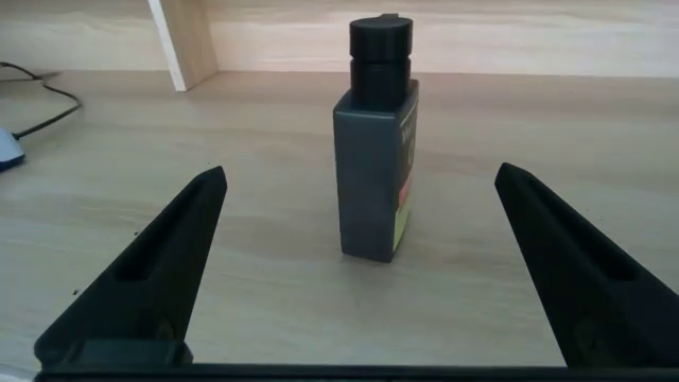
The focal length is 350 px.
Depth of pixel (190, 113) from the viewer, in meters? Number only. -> 0.447
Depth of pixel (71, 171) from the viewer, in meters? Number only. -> 0.342
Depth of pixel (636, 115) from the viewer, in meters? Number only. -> 0.373
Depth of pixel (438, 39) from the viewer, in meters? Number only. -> 0.476
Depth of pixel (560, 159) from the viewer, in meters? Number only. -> 0.312
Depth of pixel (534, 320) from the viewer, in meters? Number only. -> 0.181
